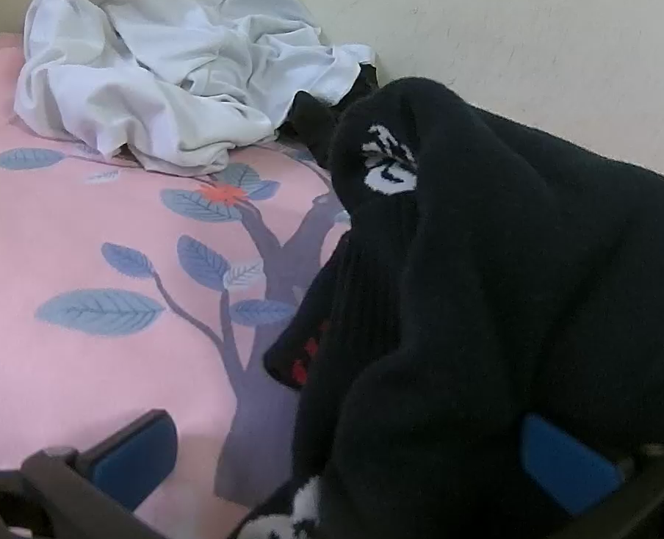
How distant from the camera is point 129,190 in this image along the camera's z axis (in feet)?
0.816

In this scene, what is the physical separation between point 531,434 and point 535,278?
0.037m

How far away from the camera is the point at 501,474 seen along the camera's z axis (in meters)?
0.122

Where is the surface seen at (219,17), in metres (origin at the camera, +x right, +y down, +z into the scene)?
(-0.077, -0.171, 0.344)

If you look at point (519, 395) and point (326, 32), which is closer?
point (519, 395)

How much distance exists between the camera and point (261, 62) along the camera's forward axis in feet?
1.153

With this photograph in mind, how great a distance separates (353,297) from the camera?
14.2 cm

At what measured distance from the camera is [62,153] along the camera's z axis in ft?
0.854

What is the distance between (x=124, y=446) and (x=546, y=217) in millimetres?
109

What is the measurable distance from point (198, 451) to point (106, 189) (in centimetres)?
14.9

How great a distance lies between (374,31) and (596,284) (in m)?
0.351

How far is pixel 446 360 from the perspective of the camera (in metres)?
0.117

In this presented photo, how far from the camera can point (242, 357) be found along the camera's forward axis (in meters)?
0.182

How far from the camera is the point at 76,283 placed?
0.189m

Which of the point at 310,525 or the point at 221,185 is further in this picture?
the point at 221,185

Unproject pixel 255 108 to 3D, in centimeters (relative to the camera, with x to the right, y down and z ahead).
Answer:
(-4.8, -10.0, 33.0)

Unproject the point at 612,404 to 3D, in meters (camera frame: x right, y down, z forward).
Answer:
(0.071, 0.034, 0.125)

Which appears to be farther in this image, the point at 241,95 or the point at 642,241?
the point at 241,95

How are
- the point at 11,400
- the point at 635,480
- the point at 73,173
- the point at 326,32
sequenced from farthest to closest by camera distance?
1. the point at 326,32
2. the point at 73,173
3. the point at 11,400
4. the point at 635,480

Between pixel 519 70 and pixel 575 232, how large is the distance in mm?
350

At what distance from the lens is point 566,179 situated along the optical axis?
136mm

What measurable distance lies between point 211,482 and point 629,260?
0.417ft

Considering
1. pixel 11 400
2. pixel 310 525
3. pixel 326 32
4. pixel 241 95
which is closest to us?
pixel 310 525
